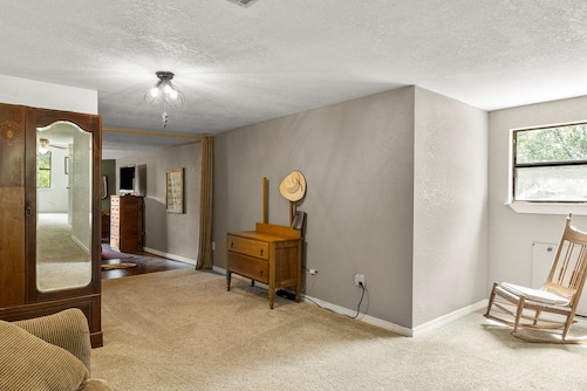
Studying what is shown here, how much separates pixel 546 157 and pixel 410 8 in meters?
2.95

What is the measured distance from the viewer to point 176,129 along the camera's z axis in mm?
5576

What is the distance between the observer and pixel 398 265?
3.58 metres

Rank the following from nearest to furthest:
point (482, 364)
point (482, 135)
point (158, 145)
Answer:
point (482, 364) < point (482, 135) < point (158, 145)

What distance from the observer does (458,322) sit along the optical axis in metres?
3.90

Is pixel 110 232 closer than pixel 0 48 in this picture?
No

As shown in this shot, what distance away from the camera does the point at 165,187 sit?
23.9ft

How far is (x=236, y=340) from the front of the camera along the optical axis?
325 centimetres

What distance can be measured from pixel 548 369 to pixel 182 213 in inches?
218

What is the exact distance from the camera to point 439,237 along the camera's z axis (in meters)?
3.79

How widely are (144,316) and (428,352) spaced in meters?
2.61

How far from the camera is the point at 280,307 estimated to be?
13.8 ft

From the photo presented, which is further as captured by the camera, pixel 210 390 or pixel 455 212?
pixel 455 212

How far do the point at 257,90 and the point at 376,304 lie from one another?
2.29 metres

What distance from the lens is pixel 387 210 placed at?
368cm

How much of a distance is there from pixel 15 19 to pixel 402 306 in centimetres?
348

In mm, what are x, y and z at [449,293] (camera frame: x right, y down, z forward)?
(1518, 961, 3934)

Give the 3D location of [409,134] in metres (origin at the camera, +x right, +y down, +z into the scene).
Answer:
(1.01, -0.54, 3.51)

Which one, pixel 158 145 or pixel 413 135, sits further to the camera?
pixel 158 145

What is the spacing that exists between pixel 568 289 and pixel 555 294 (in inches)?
13.3

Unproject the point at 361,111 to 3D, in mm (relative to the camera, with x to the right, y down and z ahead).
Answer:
(658, -818, 3895)

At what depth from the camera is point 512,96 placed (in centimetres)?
385

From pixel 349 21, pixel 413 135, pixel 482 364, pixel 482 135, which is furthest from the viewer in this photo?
pixel 482 135
